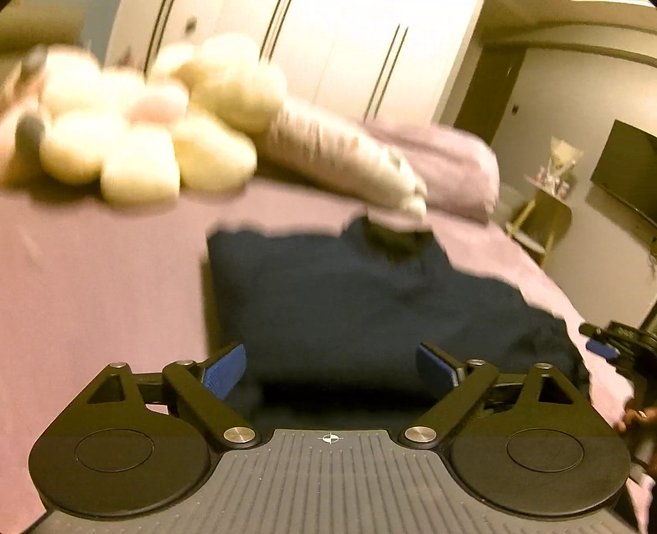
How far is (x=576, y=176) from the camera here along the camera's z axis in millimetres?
1668

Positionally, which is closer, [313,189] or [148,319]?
[148,319]

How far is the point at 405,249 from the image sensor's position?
0.479m

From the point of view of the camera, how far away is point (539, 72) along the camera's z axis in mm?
2006

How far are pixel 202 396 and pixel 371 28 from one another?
2.262 meters

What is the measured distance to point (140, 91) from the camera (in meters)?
0.465

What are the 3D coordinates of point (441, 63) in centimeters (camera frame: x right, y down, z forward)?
(81.0, -149.3, 170.8)

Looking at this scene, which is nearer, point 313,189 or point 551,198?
point 313,189

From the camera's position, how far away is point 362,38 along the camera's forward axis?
1.606 metres

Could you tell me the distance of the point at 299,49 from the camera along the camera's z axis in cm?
162.5

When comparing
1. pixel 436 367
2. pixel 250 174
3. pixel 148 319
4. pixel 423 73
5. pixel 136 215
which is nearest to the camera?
pixel 436 367

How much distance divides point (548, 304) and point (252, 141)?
2.380ft

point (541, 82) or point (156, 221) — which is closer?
point (156, 221)

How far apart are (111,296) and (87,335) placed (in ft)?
0.189

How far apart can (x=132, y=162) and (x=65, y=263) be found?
0.661ft

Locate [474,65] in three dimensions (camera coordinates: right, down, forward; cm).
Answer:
(187.1, -265.8, 293.6)

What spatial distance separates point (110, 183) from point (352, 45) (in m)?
1.943

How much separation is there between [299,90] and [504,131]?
2.213 m

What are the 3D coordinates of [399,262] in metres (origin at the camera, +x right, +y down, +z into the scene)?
(0.104, -0.015, 0.441)

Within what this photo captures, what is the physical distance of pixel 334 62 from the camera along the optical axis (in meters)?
1.698

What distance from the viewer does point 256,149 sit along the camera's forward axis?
0.590 m

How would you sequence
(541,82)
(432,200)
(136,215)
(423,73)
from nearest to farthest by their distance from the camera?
(136,215) < (432,200) < (423,73) < (541,82)

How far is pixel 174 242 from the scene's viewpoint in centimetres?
36.9
